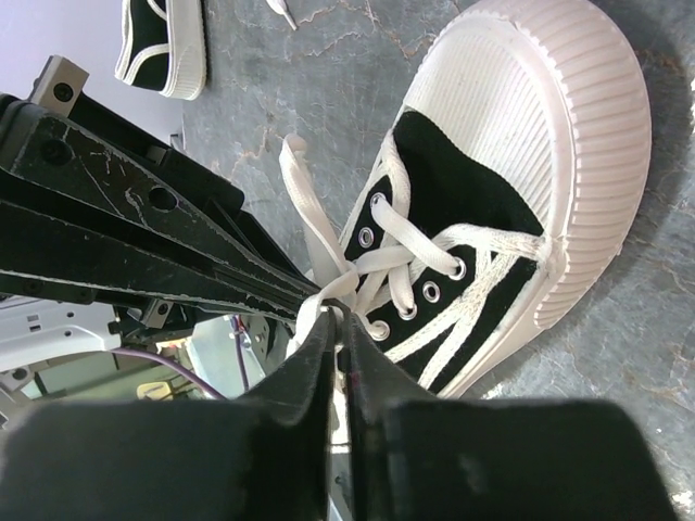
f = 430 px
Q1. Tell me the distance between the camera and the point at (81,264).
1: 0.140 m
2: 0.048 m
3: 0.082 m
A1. 1: 0.140 m

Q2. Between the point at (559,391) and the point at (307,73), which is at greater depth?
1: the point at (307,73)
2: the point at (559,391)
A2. 1: the point at (307,73)

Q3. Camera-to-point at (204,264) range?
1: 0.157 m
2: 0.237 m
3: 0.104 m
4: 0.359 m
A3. 1: 0.157 m

